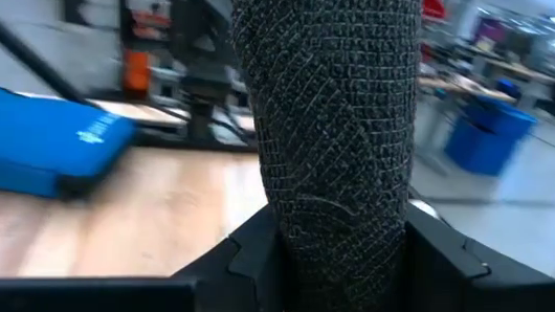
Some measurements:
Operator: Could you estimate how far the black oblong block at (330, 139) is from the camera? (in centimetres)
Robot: 6.9 centimetres.
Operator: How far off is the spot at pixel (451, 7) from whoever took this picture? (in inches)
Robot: 192.6 inches.
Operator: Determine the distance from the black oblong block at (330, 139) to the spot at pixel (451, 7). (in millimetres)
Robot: 5943 millimetres.
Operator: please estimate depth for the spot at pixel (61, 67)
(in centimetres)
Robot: 290.7 centimetres.
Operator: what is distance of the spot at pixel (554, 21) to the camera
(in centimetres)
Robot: 451.6 centimetres.
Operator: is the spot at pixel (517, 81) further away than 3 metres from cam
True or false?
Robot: True.
